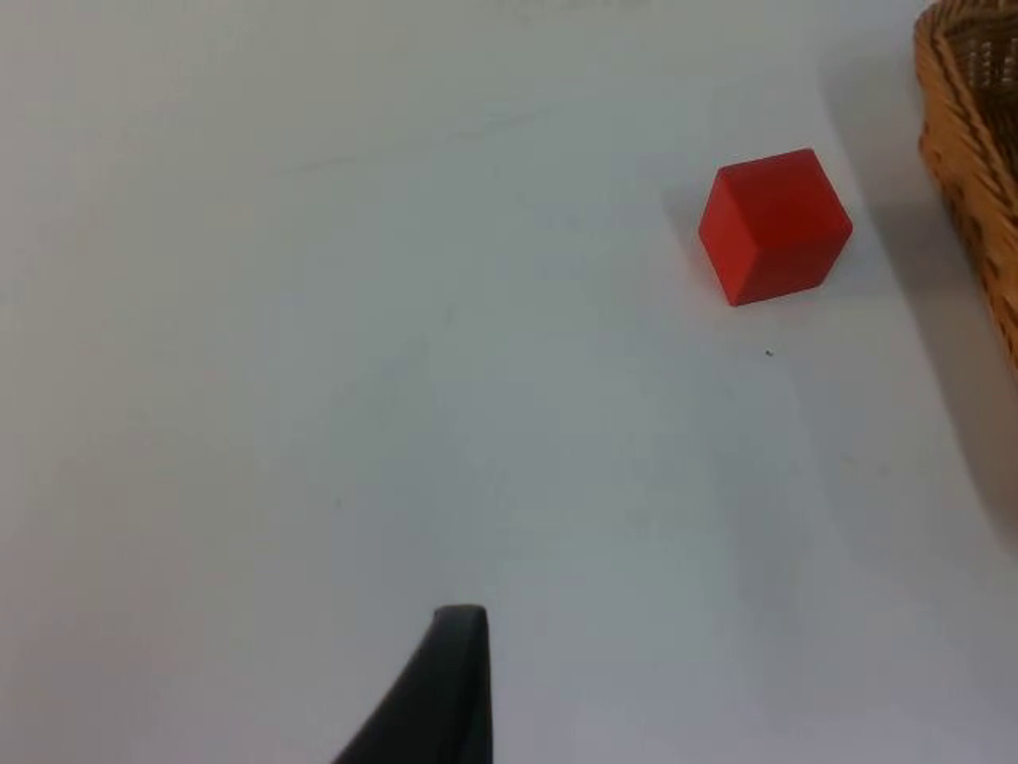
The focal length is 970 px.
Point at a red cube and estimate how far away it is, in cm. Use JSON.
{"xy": [775, 226], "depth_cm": 43.7}
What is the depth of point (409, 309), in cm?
46.9
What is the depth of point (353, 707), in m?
0.38
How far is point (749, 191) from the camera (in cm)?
44.6
